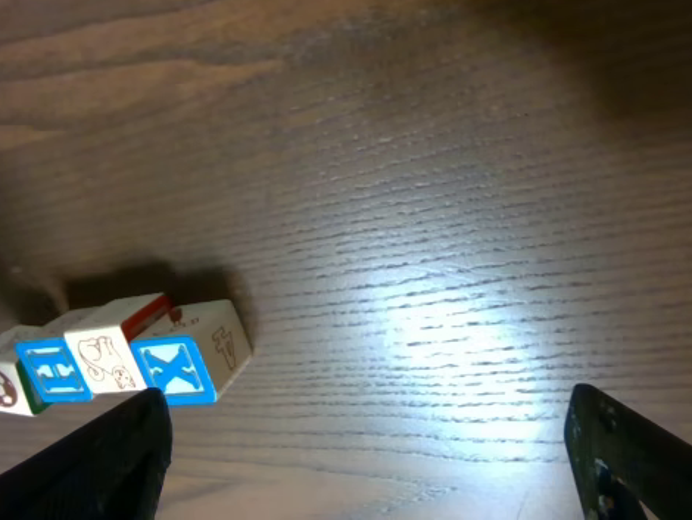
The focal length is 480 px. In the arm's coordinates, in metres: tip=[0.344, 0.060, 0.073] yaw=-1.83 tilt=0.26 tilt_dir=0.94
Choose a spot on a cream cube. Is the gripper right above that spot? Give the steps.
Cream cube: pixel (2, 385)
Where the gripper would land: (416, 275)
Error right in the image ≈ -0.175 m
Error up in the image ≈ -0.059 m
Image right, in the arm's axes = (cos(yaw), sin(yaw)) = (cos(-1.83), sin(-1.83)) = (-0.256, -0.967)
Image up, in the arm's axes = (-sin(yaw), cos(yaw)) = (0.967, -0.256)
Move = error right · image right + error up · image up = -0.175 · (-0.256, -0.967) + (-0.059) · (0.967, -0.256) = (-0.012, 0.184) m
Target = tip + move = (0.344, 0.060) + (-0.012, 0.184) = (0.332, 0.244) m
Length of the move = √((-0.012)² + 0.184²) = 0.184 m
Lined up (within 0.02 m)? 0.184 ≥ 0.02, so no
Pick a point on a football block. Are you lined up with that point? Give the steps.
Football block: pixel (192, 351)
Where the gripper would land: (416, 275)
Error right in the image ≈ -0.077 m
Error up in the image ≈ -0.027 m
Image right, in the arm's axes = (cos(yaw), sin(yaw)) = (cos(-1.83), sin(-1.83)) = (-0.256, -0.967)
Image up, in the arm's axes = (-sin(yaw), cos(yaw)) = (0.967, -0.256)
Move = error right · image right + error up · image up = -0.077 · (-0.256, -0.967) + (-0.027) · (0.967, -0.256) = (-0.006, 0.081) m
Target = tip + move = (0.344, 0.060) + (-0.006, 0.081) = (0.338, 0.141) m
Length of the move = √((-0.006)² + 0.081²) = 0.081 m
Lined up (within 0.02 m)? 0.081 ≥ 0.02, so no
